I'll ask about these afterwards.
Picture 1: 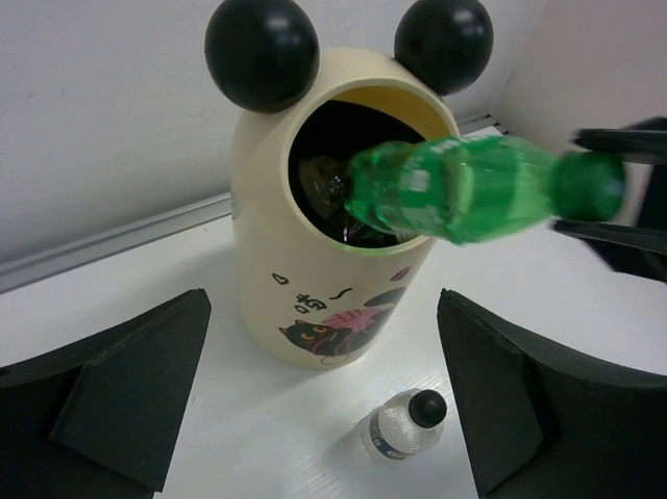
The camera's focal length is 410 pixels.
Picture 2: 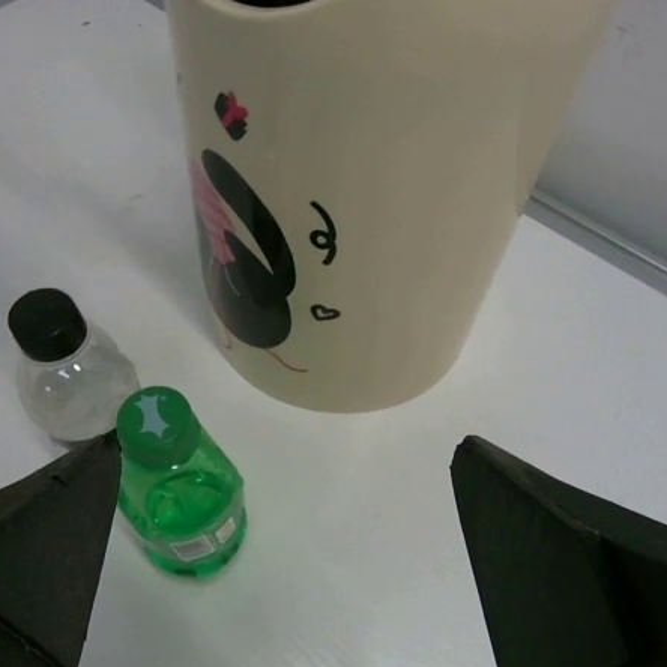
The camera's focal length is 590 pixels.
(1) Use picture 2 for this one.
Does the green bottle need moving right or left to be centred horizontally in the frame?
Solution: right
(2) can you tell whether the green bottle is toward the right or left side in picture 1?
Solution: right
